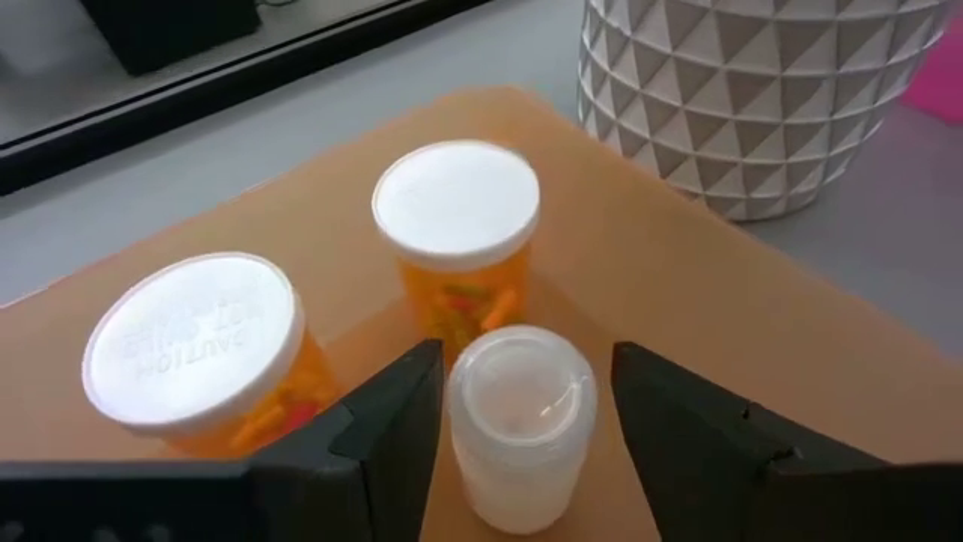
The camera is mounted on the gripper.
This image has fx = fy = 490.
(1) What lateral offset do the fingertips have to make up to be aligned with the wide bottles near (191, 339)? A rough figure will do.
Solution: left: 74 mm
(2) How far should you strafe to line up with the slim bottle near (518, 450)? A rough figure will do.
Solution: left: 4 mm
(3) What is the vertical displacement of the wide bottles near (191, 339) from the gripper axis in the gripper's own frame? A rough figure will do.
Solution: up: 6 mm
(4) For the slim bottle near (518, 450), give the up-or-down offset from the gripper's boresight in the wrist image. A rough figure will do.
Solution: down: 11 mm
